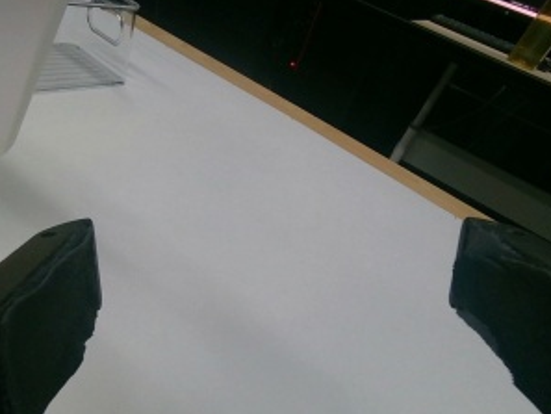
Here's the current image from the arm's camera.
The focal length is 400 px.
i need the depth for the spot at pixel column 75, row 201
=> Roughly 23.4 cm
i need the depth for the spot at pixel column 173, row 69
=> Roughly 45.8 cm
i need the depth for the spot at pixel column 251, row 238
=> Roughly 26.8 cm
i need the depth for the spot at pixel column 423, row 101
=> Roughly 160.3 cm
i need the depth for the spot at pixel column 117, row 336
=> Roughly 17.7 cm
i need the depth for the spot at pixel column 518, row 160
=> Roughly 158.7 cm
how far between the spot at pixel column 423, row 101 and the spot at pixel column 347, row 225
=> Roughly 143.9 cm
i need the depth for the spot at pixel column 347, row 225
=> Roughly 32.5 cm
